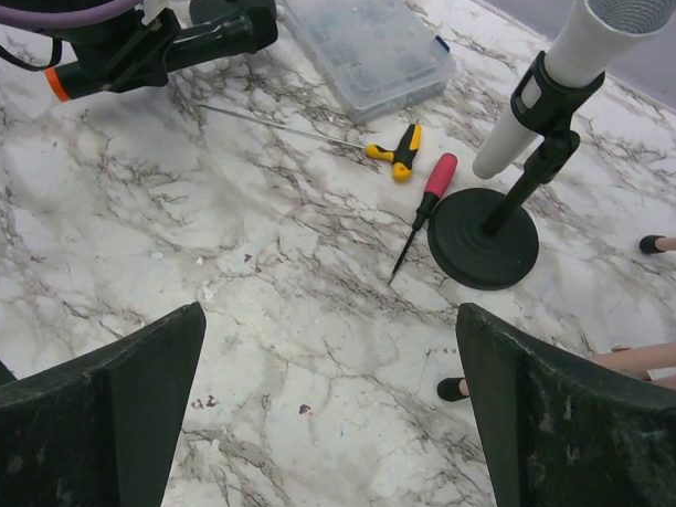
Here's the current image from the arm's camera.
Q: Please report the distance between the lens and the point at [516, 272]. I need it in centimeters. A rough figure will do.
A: Approximately 42 centimeters
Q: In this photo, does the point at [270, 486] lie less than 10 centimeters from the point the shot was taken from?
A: No
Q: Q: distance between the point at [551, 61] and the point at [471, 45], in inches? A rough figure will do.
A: Approximately 14 inches
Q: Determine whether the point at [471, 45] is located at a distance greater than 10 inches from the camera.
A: Yes
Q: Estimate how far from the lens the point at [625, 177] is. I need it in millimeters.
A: Approximately 491 millimeters
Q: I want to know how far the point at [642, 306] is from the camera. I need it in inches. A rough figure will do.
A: Approximately 17 inches
